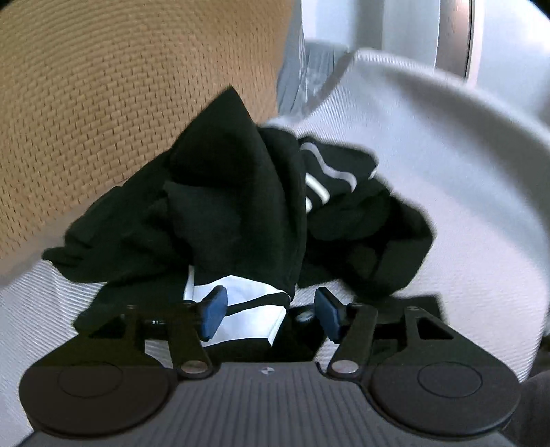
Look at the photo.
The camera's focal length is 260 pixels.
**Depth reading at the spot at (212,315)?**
Maybe 109 millimeters.

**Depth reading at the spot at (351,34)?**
Maybe 677 millimeters.

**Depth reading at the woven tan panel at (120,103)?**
Maybe 278 millimeters.

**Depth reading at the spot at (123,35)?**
Maybe 223 millimeters.

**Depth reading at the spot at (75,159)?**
Maybe 282 millimeters.

